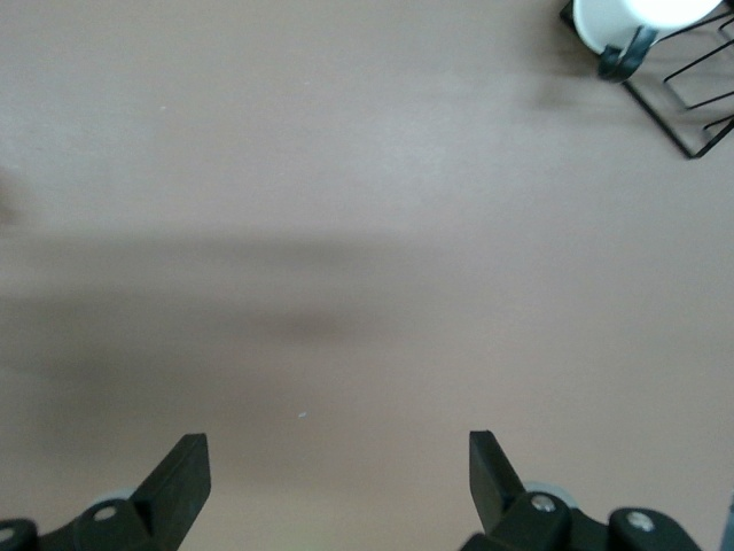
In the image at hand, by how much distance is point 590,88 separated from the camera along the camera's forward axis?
48.6 cm

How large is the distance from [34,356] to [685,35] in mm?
842

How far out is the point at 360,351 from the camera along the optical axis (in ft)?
1.798

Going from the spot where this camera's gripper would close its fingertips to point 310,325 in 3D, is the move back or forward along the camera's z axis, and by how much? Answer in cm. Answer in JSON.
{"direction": "forward", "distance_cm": 37.8}

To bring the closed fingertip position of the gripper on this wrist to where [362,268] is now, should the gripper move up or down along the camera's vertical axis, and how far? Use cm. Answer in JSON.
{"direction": "up", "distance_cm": 7.1}

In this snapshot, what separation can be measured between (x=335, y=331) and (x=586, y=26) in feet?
1.343

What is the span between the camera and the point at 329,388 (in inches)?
21.96

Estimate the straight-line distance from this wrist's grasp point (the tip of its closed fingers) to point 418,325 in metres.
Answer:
0.383

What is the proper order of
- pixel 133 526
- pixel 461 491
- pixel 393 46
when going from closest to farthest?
pixel 133 526 → pixel 393 46 → pixel 461 491

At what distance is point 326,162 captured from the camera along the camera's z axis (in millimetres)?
503

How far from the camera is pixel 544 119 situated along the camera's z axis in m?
0.492

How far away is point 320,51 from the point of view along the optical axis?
48.0cm

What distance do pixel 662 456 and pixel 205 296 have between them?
61.8 cm

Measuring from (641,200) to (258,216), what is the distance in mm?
444

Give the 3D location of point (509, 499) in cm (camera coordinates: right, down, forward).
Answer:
(3.6, 5.7, 11.2)

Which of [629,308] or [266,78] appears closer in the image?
[266,78]

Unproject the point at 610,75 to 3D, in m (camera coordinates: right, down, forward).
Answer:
(0.211, -0.177, 0.385)

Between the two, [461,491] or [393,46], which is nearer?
[393,46]

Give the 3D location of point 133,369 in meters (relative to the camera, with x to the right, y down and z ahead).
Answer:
(-0.297, 0.115, 0.555)

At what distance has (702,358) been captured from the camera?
546 mm

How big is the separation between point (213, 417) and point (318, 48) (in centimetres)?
46.0

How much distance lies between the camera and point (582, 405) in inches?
22.05

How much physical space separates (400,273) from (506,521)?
0.433 m

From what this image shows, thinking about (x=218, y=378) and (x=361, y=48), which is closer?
(x=361, y=48)

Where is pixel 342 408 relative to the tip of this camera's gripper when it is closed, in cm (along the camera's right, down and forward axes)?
(-2.4, 10.6, 39.9)

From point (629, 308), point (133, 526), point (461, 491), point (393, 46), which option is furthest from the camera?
point (461, 491)

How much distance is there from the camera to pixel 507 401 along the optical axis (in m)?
0.560
